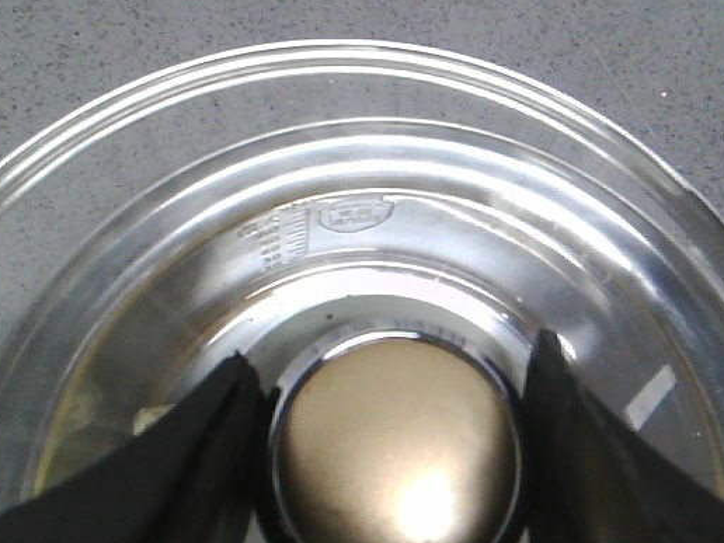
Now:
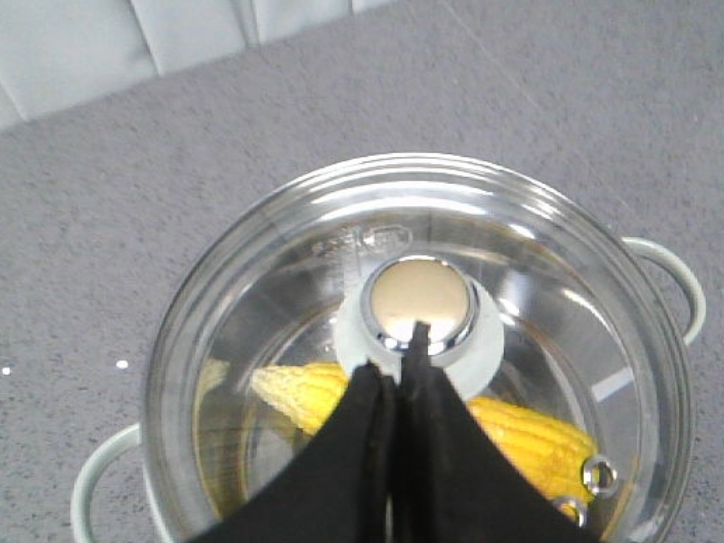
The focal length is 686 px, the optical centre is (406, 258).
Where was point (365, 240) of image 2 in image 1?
[324, 215]
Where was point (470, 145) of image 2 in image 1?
[457, 29]
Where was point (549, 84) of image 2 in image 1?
out of view
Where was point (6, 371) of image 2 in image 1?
out of view
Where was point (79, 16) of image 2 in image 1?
out of view
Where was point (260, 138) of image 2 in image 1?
out of view
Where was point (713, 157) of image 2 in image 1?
out of view
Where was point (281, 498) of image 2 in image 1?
on the gripper
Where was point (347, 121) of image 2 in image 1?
out of view
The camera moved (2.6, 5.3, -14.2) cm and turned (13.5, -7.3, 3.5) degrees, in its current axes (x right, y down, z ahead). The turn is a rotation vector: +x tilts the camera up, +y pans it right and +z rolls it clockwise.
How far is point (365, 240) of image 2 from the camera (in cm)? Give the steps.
Match in image 1: (324, 215)
Lens distortion: small
Without the rotation = (324, 215) rotated by (-13.5, 7.3, -3.5) degrees = (414, 380)
Disparity in y = 380 - 240 = 140 px
Pixels from centre = 380 - 258 = 122 px
Depth = (focal length × move down - pixels from centre × move ahead) / disparity = (686 × 5.3 - 122 × (-14.2)) / 140 = (3635.8 - (-1732.4)) / 140 = 5368.2 / 140 = 38.3 cm
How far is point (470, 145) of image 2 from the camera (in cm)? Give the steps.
Match in image 1: (457, 29)
Lens distortion: small
Without the rotation = (457, 29) rotated by (-13.5, 7.3, -3.5) degrees = (533, 191)
Disparity in x = 533 - 470 = 63 px
Pixels from centre = 533 - 406 = 127 px
Depth = (focal length × move right - pixels from centre × move ahead) / disparity = (686 × 2.6 - 127 × (-14.2)) / 63 = (1783.6 - (-1803.4)) / 63 = 3587 / 63 = 56.9 cm
